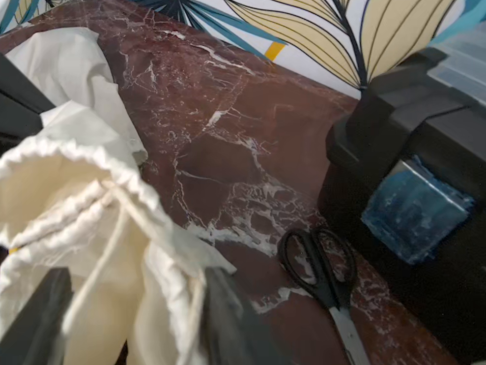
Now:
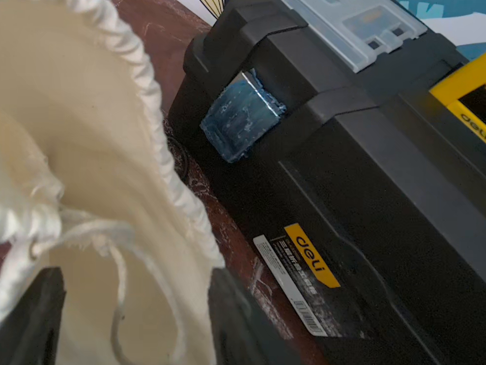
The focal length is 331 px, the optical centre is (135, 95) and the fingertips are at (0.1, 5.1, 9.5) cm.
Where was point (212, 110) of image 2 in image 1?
[372, 203]
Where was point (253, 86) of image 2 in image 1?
[421, 176]
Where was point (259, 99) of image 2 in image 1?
[433, 191]
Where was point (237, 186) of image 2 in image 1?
[429, 293]
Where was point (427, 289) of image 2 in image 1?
out of view
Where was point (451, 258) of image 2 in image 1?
out of view
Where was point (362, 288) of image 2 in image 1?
out of view
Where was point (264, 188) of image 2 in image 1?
[469, 298]
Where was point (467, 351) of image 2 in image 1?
out of view
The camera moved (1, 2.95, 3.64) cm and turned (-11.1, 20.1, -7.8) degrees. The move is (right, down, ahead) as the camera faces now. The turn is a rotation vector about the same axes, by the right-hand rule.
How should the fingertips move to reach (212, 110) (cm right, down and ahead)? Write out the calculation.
Same point in image 1: (372, 203)
Lens distortion: small, but non-square pixels can throw off triangulation
Depth by eye: about 30.1 cm
Right of the camera = (x - centre x) * depth / focal length = (212 - 135) * 30.1 / 331 = 7.0 cm
Down from the camera = (y - centre y) * depth / focal length = (110 - 95) * 30.1 / 331 = 1.4 cm
Offset = (right, down, depth) - fingertips = (7.0, 1.4, 30.1) - (0.1, 5.1, 9.5) = (6.9, -3.7, 20.6) cm
Is that point where the fingertips would close? no
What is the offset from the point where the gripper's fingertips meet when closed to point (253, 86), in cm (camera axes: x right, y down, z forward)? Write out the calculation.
Same point in image 1: (421, 176)
Lens distortion: small, but non-square pixels can throw off triangulation
Depth by eye: about 26.2 cm
Right of the camera = (x - centre x) * depth / focal length = (253 - 135) * 26.2 / 331 = 9.3 cm
Down from the camera = (y - centre y) * depth / focal length = (86 - 95) * 26.2 / 331 = -0.7 cm
Offset = (right, down, depth) - fingertips = (9.3, -0.7, 26.2) - (0.1, 5.1, 9.5) = (9.2, -5.8, 16.7) cm
Is that point where the fingertips would close? no
